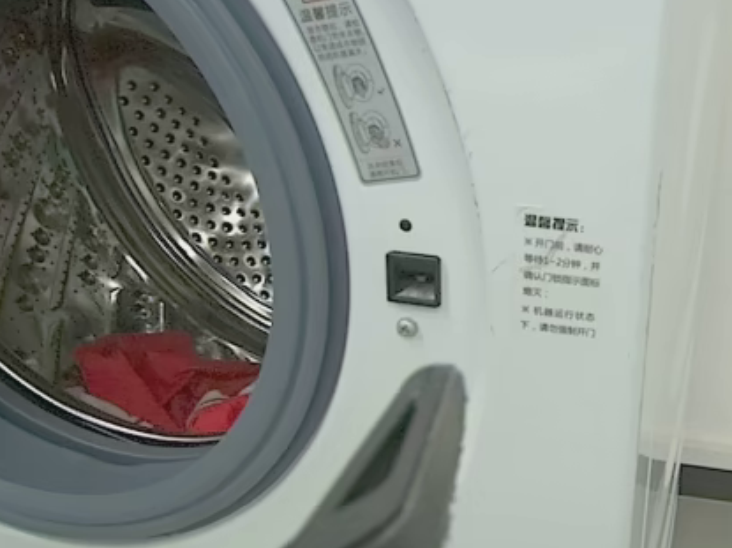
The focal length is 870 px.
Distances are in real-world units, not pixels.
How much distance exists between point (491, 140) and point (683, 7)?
82 millimetres

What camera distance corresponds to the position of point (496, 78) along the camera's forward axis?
0.307m

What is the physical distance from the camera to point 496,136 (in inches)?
12.34

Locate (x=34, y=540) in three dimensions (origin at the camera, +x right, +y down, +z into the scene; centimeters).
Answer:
(-17.4, 14.5, 52.4)

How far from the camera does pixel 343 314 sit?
39.3cm

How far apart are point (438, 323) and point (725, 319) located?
0.645m

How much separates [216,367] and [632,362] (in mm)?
516

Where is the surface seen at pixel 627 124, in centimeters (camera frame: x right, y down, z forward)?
(8.7, -5.2, 29.2)

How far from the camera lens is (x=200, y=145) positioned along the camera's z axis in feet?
2.784

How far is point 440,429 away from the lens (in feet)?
0.336

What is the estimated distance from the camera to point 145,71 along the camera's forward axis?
842mm

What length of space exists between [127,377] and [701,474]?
2.078 feet

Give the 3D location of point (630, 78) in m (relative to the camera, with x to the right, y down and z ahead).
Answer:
(0.087, -0.067, 0.287)

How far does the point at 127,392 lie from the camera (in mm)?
708

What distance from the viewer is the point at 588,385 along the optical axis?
331 mm

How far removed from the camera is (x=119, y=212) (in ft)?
2.827
